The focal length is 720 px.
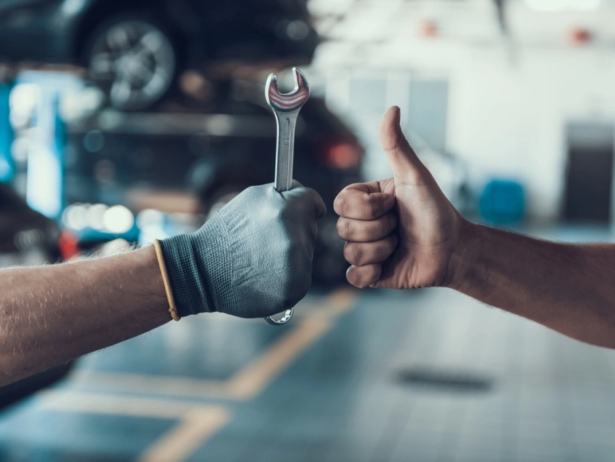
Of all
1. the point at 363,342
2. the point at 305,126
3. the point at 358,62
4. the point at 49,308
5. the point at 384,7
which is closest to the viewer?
the point at 49,308

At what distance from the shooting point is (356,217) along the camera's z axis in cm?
128

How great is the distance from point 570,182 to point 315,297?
10.7m

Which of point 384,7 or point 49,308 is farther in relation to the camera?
point 384,7

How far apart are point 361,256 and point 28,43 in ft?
14.8

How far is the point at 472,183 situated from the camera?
1496 cm

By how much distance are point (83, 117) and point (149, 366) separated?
3267mm

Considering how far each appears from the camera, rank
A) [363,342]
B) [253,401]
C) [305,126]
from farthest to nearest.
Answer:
[305,126]
[363,342]
[253,401]

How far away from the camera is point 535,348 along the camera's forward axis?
16.0 feet

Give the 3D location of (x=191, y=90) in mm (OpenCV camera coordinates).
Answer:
(-972, -1176, 6015)

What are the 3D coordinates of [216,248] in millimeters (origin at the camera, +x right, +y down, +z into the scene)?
(-149, 28, 1176)

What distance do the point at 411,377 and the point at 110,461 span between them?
182cm

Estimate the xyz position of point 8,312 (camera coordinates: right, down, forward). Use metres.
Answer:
(-0.47, 0.13, 1.12)

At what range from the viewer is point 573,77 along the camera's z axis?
1444 cm

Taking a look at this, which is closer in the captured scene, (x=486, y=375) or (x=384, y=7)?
(x=486, y=375)

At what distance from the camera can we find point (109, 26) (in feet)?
17.3

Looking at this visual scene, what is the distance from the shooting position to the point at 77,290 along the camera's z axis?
3.77 feet

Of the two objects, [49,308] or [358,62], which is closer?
[49,308]

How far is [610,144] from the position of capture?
15117mm

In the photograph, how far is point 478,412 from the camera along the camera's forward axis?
3548 mm

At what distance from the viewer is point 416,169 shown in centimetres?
129

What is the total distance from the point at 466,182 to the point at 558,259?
13507mm

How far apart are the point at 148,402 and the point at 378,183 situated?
8.68ft
